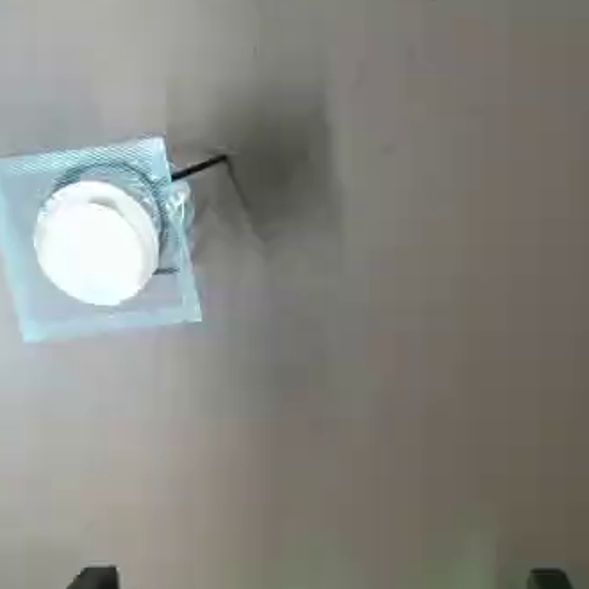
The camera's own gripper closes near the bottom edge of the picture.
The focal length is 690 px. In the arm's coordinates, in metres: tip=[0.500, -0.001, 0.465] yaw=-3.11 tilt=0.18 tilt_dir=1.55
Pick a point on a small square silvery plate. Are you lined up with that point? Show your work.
Small square silvery plate: pixel (18, 184)
Where the gripper would land: (364, 241)
Error right in the picture ≈ -0.226 m
Error up in the picture ≈ 0.063 m
Picture right, in the arm's axes = (cos(yaw), sin(yaw)) = (cos(-3.11), sin(-3.11)) = (-1.000, -0.032)
Picture up, in the arm's axes = (-sin(yaw), cos(yaw)) = (0.032, -1.000)
Move = error right × picture right + error up × picture up = -0.226 × (-1.000, -0.032) + 0.063 × (0.032, -1.000) = (0.228, -0.056) m
New position = tip + move = (0.500, -0.001) + (0.228, -0.056) = (0.728, -0.057) m
Length of the move = √(0.228² + (-0.056)²) = 0.235 m
Lined up (within 0.02 m)? 0.235 ≥ 0.02, so no
